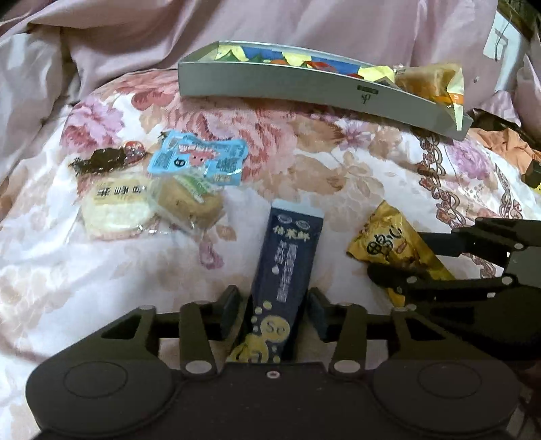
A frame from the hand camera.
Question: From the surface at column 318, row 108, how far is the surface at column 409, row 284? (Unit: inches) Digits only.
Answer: 7.7

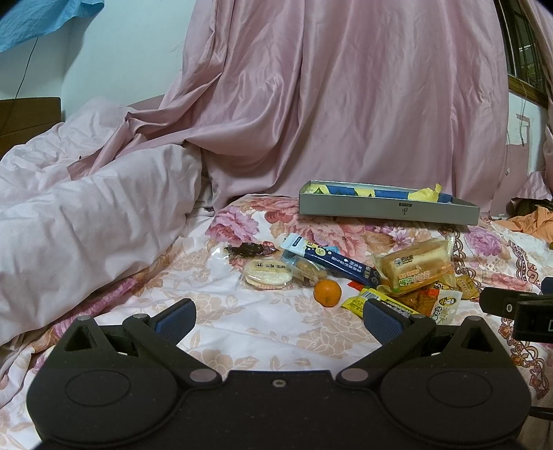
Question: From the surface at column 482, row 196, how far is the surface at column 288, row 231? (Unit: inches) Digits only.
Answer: 29.0

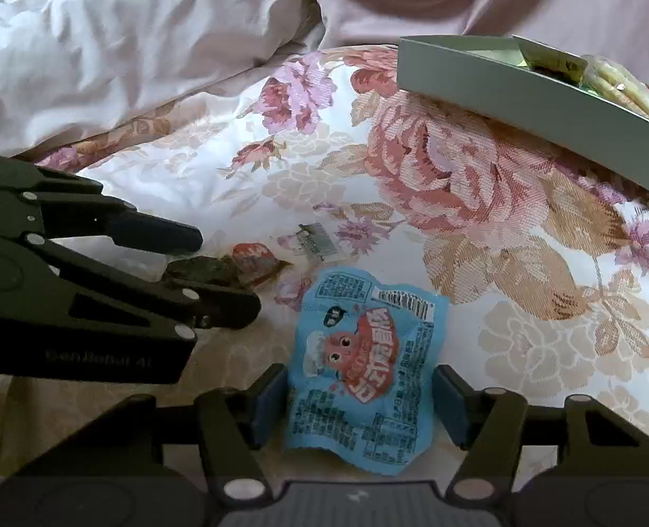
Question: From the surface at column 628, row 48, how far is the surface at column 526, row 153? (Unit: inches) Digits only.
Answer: 13.7

